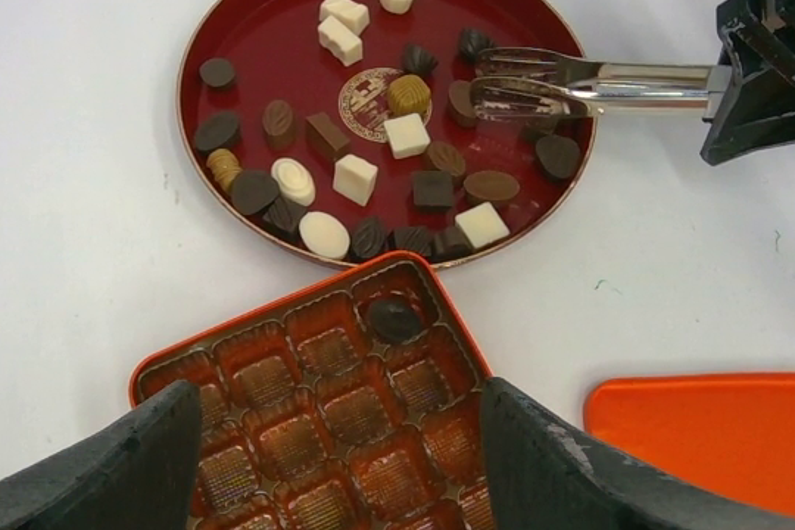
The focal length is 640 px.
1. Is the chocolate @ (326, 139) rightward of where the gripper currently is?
No.
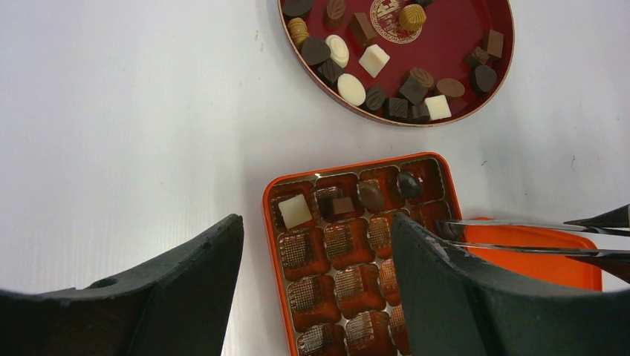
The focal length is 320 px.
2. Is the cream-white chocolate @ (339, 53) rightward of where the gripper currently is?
Yes.
